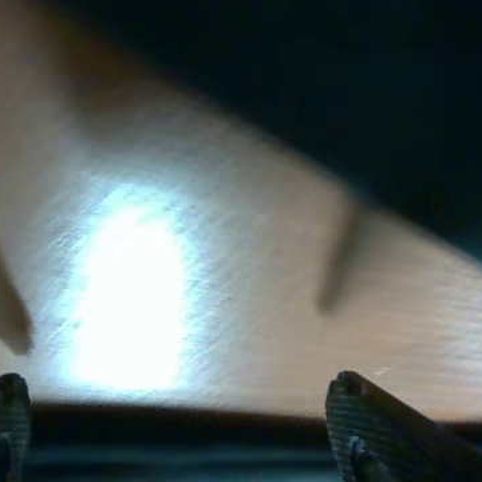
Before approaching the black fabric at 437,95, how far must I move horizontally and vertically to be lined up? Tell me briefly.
Approximately 4.7 cm to the right and 6.2 cm up.
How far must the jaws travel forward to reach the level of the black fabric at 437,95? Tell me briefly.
Estimated 1.0 cm.
